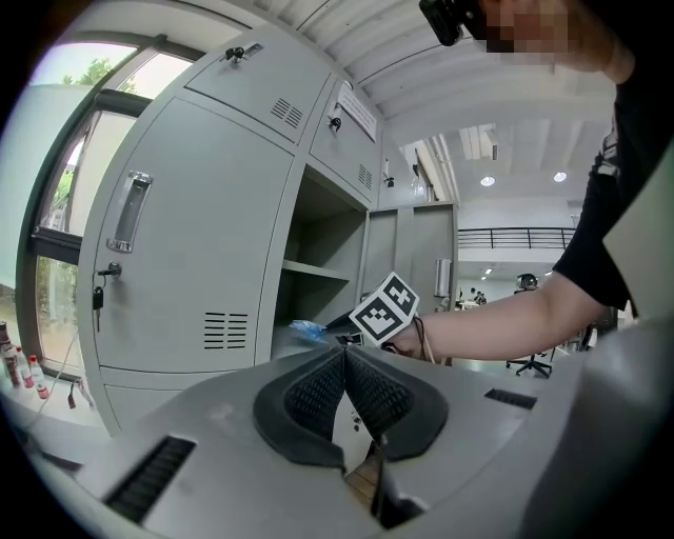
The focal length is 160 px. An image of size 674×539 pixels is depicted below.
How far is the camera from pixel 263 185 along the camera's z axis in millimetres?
245

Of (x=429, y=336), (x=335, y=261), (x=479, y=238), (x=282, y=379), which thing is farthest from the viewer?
(x=479, y=238)

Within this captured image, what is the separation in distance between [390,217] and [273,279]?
36.1cm

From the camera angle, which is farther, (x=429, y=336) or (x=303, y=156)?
(x=303, y=156)

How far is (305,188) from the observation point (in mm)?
401

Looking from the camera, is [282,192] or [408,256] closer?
[282,192]

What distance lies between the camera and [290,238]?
0.709m

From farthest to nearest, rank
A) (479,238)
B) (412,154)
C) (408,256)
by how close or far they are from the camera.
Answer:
1. (479,238)
2. (412,154)
3. (408,256)

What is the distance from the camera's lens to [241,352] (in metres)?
0.227

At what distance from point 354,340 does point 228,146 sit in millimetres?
398

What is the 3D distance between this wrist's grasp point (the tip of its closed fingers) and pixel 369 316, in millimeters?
117

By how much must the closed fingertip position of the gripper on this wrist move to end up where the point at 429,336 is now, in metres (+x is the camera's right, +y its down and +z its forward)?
(0.127, 0.048, 0.100)

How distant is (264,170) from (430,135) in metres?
1.793

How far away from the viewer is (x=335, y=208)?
20.88 inches

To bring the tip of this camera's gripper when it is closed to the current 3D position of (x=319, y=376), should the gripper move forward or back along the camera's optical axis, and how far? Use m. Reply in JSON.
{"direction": "back", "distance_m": 0.035}

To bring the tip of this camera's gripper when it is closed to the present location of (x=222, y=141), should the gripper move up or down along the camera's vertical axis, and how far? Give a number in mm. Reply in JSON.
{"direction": "up", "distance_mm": 261}

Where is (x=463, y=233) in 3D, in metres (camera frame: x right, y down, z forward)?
(5.135, -1.468, 5.486)

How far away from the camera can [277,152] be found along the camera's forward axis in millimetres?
255

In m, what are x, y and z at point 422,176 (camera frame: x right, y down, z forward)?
(2.561, -2.835, 4.136)

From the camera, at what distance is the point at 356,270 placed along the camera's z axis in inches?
19.71

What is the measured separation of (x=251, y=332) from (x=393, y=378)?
25.6 centimetres

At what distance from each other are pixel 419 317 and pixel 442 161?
5806mm

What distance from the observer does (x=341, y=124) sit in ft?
1.242

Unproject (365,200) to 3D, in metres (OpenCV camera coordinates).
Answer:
(0.083, -0.212, 0.467)

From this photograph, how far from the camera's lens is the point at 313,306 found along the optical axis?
2.021 feet

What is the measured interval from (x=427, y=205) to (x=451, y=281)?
20.6 centimetres
